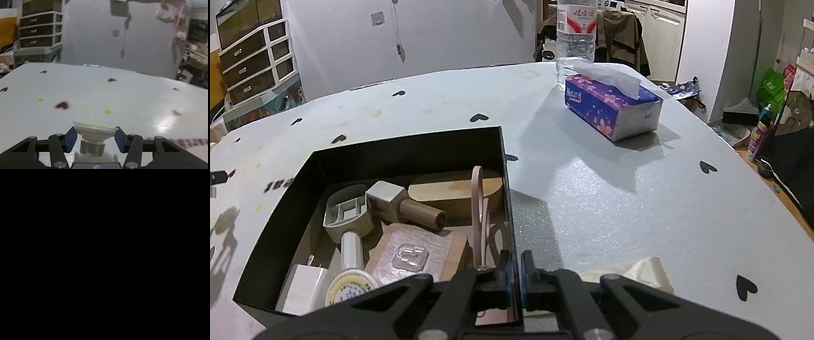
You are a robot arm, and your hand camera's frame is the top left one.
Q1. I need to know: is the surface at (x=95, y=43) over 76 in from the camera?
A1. no

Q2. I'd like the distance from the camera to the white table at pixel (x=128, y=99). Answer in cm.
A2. 31.7 cm

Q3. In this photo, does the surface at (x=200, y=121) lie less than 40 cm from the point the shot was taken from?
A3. yes

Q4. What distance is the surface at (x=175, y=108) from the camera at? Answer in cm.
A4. 31.0 cm

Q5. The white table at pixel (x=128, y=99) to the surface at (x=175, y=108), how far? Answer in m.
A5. 0.148 m

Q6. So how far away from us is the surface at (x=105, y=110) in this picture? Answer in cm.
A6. 26.8 cm

